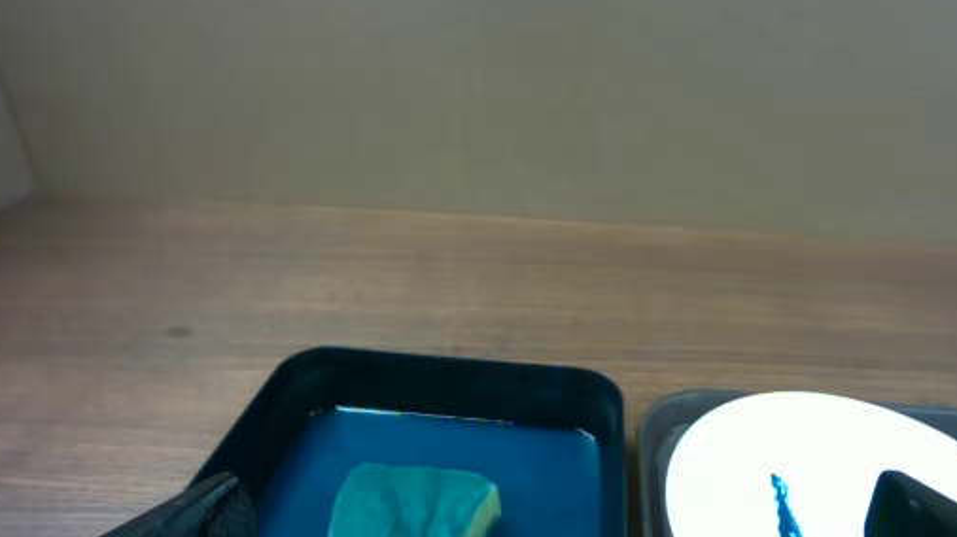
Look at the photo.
Operator: Left or right: which way does the sponge @ [417, 513] travel to reach the plate @ [782, 458] in this shot? Format: JSON
Robot: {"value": "right"}
Operator: So the gripper's too close to the sponge @ [417, 513] — which way should it move in the image, up or down? Format: JSON
Robot: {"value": "up"}
